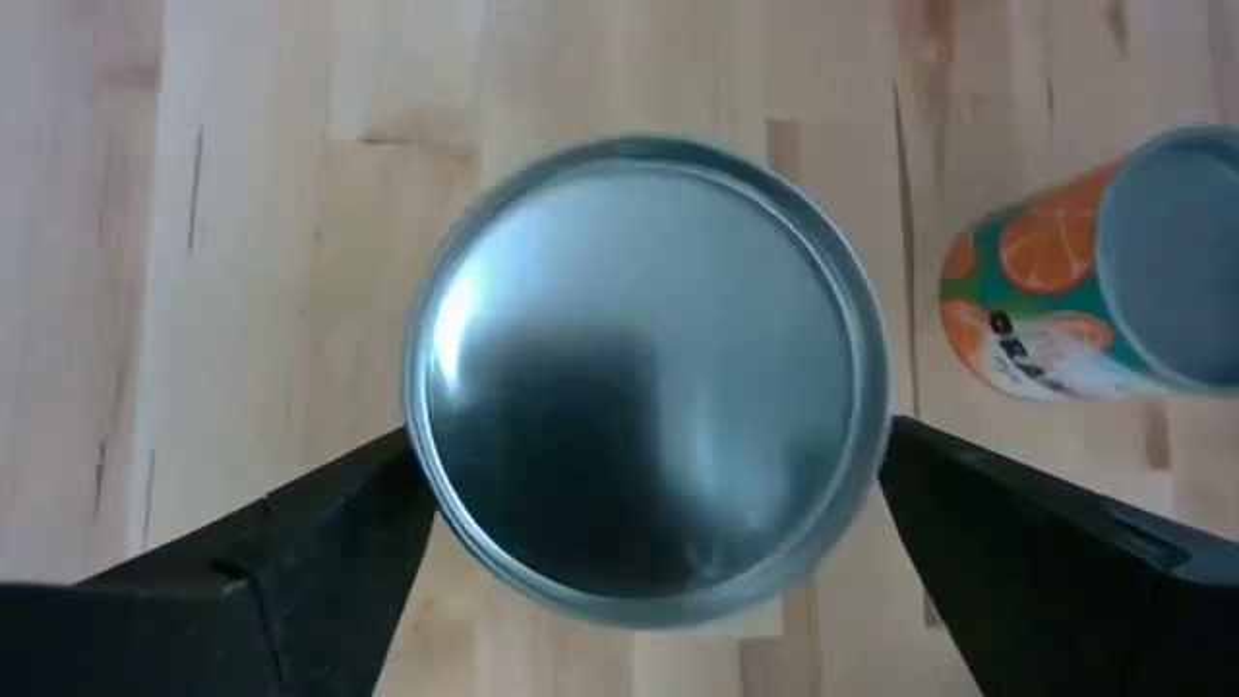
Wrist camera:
[request] How wide does the silver-topped round tin can measure?
(A) 12.9 centimetres (B) 7.1 centimetres
[reply] (B) 7.1 centimetres
[request] how far away is the wooden table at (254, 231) from the camera in this shot
(A) 6.4 centimetres (B) 29.4 centimetres (C) 10.7 centimetres (D) 17.7 centimetres
[reply] (D) 17.7 centimetres
[request] What's the camera depth reading for the silver-topped round tin can?
(A) 4.8 centimetres (B) 9.3 centimetres
[reply] (B) 9.3 centimetres
